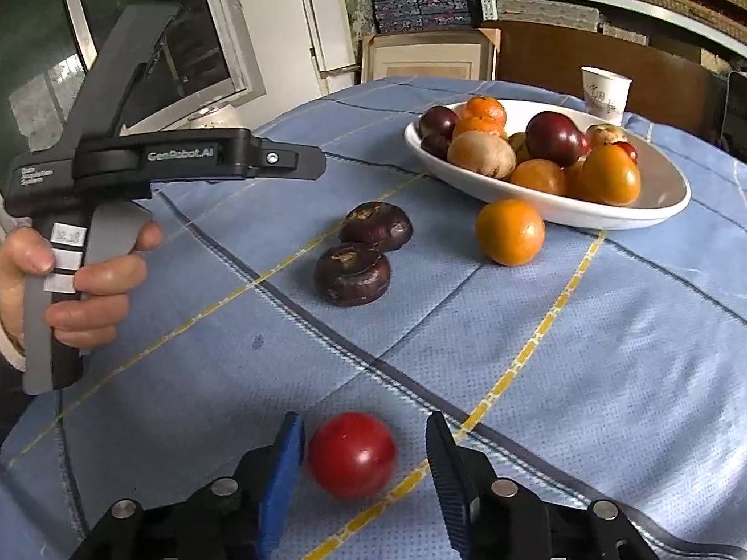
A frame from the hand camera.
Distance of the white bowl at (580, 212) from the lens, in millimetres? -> about 166 millimetres
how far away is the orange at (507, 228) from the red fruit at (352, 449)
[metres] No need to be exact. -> about 0.13 metres
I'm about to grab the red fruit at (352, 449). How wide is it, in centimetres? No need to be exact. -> about 3 centimetres
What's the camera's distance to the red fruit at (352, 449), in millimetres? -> about 110 millimetres
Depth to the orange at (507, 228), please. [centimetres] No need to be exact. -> about 17 centimetres
